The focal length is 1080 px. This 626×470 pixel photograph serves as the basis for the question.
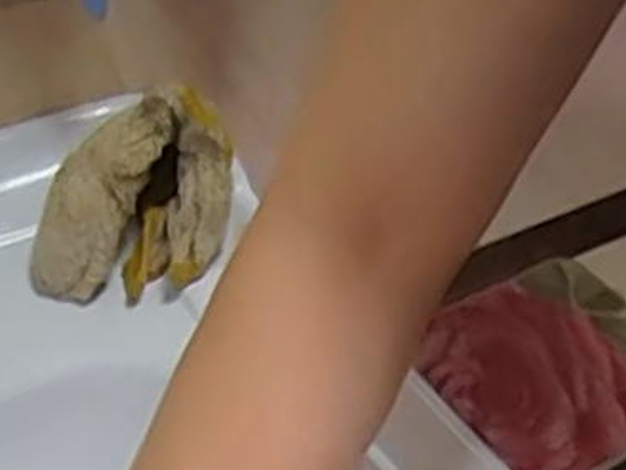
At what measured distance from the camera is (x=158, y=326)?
0.562m

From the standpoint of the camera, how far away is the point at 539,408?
1.525 meters

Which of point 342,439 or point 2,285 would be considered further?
point 2,285

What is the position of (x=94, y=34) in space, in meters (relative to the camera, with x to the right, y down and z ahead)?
(-0.125, -0.115, 0.625)

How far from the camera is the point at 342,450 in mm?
368

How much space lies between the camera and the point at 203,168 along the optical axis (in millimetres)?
546

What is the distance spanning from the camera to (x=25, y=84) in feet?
2.027

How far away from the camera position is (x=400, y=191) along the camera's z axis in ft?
1.152

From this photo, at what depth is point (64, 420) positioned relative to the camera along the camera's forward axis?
1.721ft

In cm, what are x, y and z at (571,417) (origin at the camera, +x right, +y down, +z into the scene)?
(36.0, 25.4, 148.0)

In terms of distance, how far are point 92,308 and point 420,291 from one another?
24.5 centimetres

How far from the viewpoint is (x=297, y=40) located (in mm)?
701

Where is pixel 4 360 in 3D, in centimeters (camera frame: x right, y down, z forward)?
(-15.3, 6.2, 53.3)

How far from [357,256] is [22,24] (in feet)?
1.052

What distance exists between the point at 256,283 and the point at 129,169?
20.0 cm

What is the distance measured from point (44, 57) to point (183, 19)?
0.088 m

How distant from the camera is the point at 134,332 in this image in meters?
0.558

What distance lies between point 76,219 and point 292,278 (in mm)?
231

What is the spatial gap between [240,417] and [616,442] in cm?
120.9
